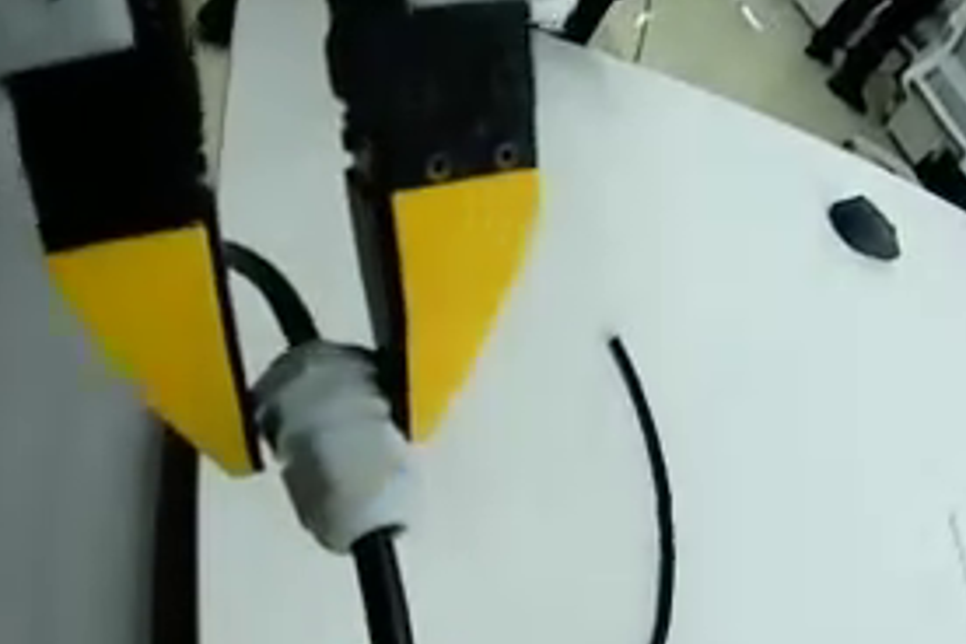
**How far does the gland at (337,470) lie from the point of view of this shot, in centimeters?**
The depth is 10.3 centimeters.

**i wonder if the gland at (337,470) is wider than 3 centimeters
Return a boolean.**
false

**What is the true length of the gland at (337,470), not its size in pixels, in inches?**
It comes to about 1.2 inches.

